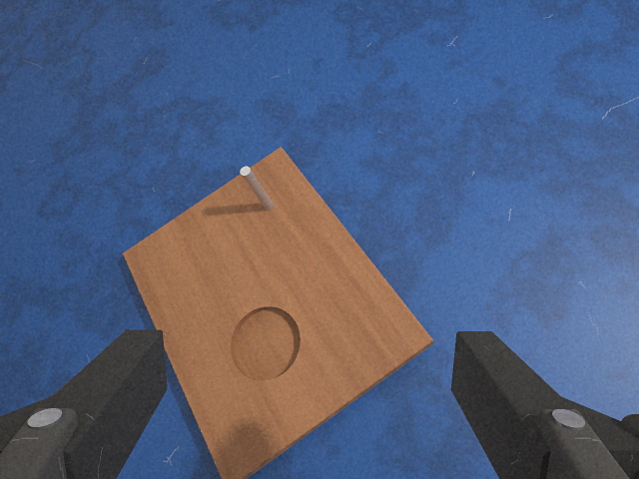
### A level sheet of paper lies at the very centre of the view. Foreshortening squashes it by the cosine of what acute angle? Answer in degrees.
27 degrees

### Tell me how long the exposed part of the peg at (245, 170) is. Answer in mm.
38 mm

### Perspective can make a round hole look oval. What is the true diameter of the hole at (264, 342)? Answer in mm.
37 mm

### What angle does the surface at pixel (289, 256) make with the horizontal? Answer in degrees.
0 degrees

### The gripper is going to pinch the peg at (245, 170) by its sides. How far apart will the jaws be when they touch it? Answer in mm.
6 mm

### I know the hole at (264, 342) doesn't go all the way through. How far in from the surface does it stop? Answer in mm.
5 mm

